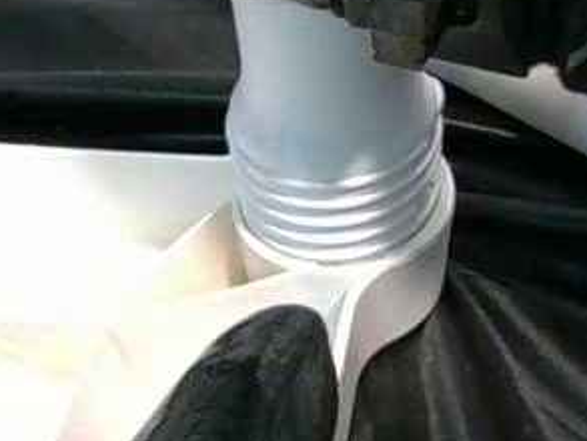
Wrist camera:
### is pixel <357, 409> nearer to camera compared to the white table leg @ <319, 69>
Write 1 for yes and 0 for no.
0

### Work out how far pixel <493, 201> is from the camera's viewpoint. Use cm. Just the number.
23.0

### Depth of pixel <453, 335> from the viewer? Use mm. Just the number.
210

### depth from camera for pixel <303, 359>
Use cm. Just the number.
8.7

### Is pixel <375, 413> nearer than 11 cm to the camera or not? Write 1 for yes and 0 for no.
0

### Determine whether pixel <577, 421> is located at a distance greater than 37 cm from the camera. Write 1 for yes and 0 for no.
0

